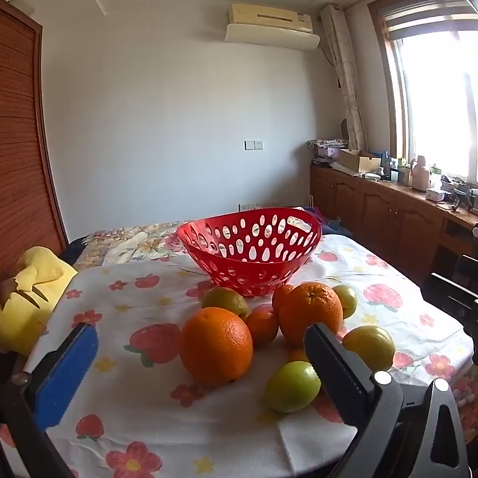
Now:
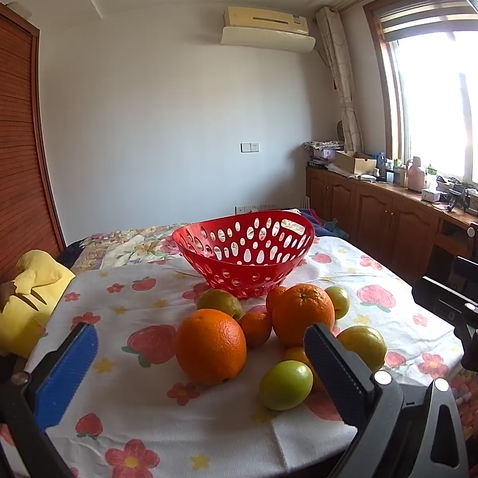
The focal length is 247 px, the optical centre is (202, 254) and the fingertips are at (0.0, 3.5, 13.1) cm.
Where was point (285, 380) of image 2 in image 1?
[293, 381]
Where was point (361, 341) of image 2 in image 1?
[370, 342]
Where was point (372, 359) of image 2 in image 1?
[380, 359]
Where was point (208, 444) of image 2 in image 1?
[213, 447]
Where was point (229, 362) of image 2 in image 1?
[236, 362]
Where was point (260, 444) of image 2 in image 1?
[266, 447]
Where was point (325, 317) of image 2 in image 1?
[333, 316]
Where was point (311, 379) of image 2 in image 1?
[319, 380]
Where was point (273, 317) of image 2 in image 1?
[280, 316]
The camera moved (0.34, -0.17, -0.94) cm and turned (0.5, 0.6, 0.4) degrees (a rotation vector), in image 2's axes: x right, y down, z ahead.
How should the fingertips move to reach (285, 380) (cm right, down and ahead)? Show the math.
Match in image 1: (293, 381)
Lens distortion: too large to triangulate
Depth ~ 20.3 cm
Right of the camera ~ 7.9 cm
Down from the camera ~ 12.0 cm
From the fingertips = (right, down, depth) - fingertips = (7.9, 12.0, 20.3) - (0.0, 3.5, 13.1) = (7.9, 8.5, 7.2) cm
Between the fingers? no
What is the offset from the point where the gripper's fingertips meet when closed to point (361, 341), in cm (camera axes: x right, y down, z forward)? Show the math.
Match in image 1: (370, 342)
Lens distortion: too large to triangulate
Depth ~ 20.9 cm
Right of the camera ~ 16.9 cm
Down from the camera ~ 9.3 cm
From the fingertips = (right, down, depth) - fingertips = (16.9, 9.3, 20.9) - (0.0, 3.5, 13.1) = (16.9, 5.8, 7.8) cm
Between the fingers? no
